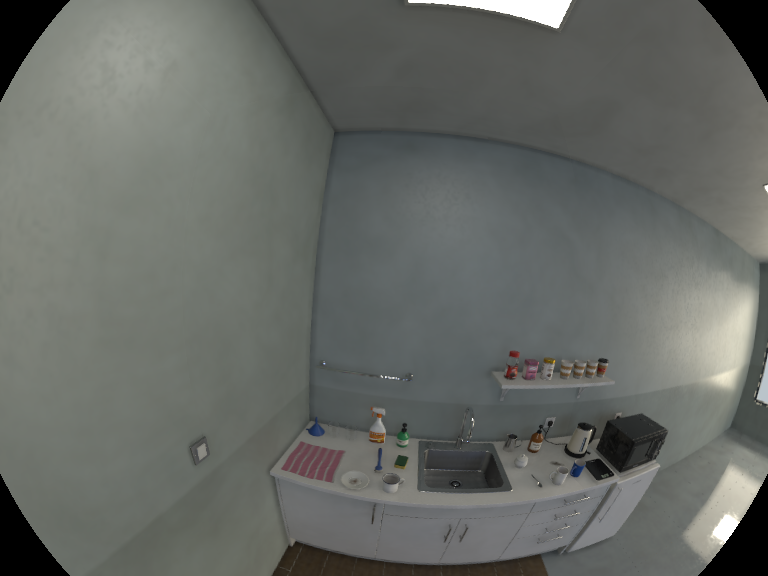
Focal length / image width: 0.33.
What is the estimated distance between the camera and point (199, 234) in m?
0.63

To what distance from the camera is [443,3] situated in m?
0.48

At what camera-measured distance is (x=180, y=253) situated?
565 mm

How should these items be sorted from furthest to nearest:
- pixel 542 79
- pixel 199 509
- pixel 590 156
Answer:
pixel 590 156 → pixel 542 79 → pixel 199 509

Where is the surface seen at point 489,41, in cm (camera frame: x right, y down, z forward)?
(43.2, -101.0, 64.0)

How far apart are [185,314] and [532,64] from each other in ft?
5.40

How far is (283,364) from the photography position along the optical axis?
1266 millimetres

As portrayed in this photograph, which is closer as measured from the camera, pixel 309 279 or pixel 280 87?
pixel 280 87

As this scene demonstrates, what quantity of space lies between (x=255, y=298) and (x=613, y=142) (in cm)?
222.4

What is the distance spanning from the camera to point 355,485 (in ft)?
3.43

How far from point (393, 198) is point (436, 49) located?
93.3cm

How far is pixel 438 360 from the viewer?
1.53 meters

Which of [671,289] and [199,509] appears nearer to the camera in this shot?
[199,509]

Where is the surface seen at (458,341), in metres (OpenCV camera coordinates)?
(0.458, 0.329, 1.512)

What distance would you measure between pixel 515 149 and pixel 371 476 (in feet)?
7.29

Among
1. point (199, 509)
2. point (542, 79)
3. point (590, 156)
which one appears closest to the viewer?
point (199, 509)

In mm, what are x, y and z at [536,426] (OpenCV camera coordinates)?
(1105, 1004, 1445)

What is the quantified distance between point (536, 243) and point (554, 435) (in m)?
1.44

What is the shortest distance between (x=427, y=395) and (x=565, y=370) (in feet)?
3.01

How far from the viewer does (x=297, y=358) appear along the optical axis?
4.733ft

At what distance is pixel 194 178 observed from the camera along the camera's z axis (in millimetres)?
563

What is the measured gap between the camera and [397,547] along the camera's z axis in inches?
39.41

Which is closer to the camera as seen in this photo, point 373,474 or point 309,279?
point 373,474
